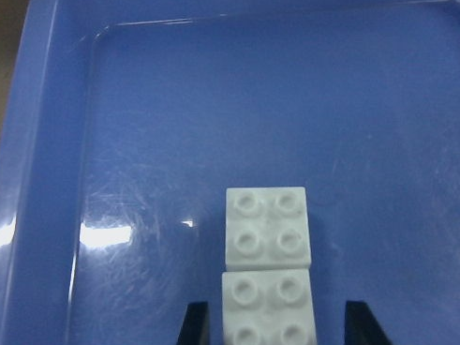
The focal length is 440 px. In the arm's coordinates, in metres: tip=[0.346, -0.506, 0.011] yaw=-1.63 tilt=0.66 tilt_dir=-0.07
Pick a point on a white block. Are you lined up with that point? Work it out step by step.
White block: at (266, 305)
Going straight down, the gripper lands at: (276, 326)
Error right in the picture: about -0.004 m
Error up in the picture: about 0.006 m
Picture right, in the arm's axes = (cos(yaw), sin(yaw)) = (cos(-1.63), sin(-1.63)) = (-0.059, -0.998)
Picture up, in the arm's axes = (-sin(yaw), cos(yaw)) = (0.998, -0.059)
Move = error right * picture right + error up * picture up = -0.004 * (-0.059, -0.998) + 0.006 * (0.998, -0.059) = (0.006, 0.004) m
Target = tip + move = (0.346, -0.506) + (0.006, 0.004) = (0.352, -0.502) m
Distance to move = sqrt(0.006^2 + 0.004^2) = 0.007 m
Lined up (within 0.02 m)? 0.007 < 0.02, so yes
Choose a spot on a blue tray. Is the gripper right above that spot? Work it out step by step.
Blue tray: at (368, 76)
Going straight down, the gripper lands at: (276, 326)
Error right in the picture: about 0.055 m
Error up in the picture: about 0.127 m
Picture right, in the arm's axes = (cos(yaw), sin(yaw)) = (cos(-1.63), sin(-1.63)) = (-0.059, -0.998)
Picture up, in the arm's axes = (-sin(yaw), cos(yaw)) = (0.998, -0.059)
Move = error right * picture right + error up * picture up = 0.055 * (-0.059, -0.998) + 0.127 * (0.998, -0.059) = (0.124, -0.062) m
Target = tip + move = (0.346, -0.506) + (0.124, -0.062) = (0.470, -0.568) m
Distance to move = sqrt(0.124^2 + (-0.062)^2) = 0.139 m
Lined up (within 0.02 m)? 0.139 >= 0.02, so no
